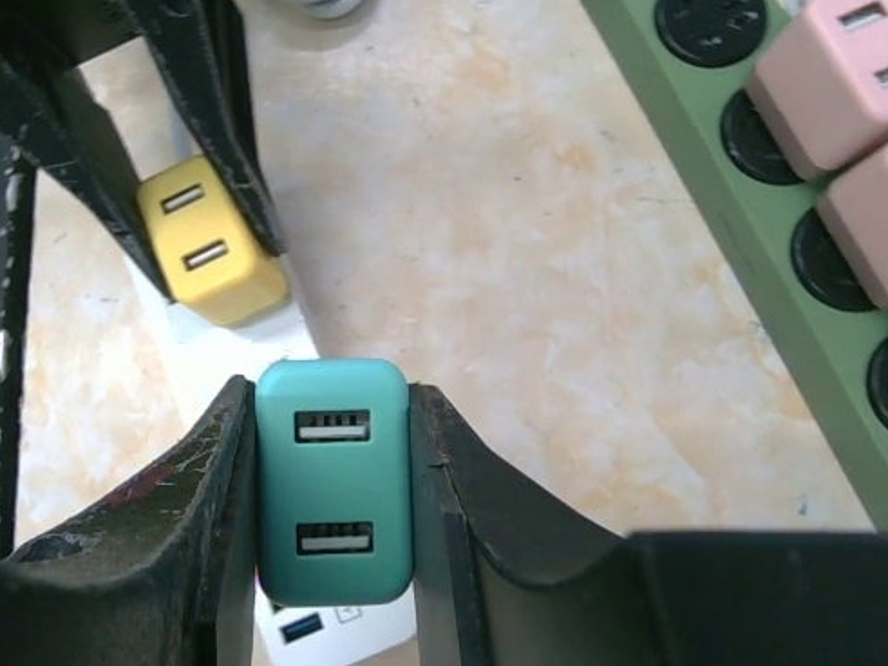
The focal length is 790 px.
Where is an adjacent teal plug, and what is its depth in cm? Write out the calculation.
Location: (331, 402)
Endpoints: (331, 361), (336, 605)
Size in pixels = sqrt((336 - 331)^2 + (605 - 361)^2) = 244 px
Physical size ≈ 3.9 cm
Depth = focal length * physical size / size in pixels = 790 * 3.9 / 244 = 12.6 cm
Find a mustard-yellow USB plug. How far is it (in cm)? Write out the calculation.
Location: (225, 277)
Endpoints: (170, 168), (246, 320)
Size in pixels = sqrt((246 - 170)^2 + (320 - 168)^2) = 170 px
Physical size ≈ 4.8 cm
Depth = focal length * physical size / size in pixels = 790 * 4.8 / 170 = 22.3 cm
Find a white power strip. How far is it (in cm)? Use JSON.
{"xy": [321, 639], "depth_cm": 23.2}
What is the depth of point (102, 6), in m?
0.21
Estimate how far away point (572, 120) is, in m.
0.29
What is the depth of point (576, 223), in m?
0.28
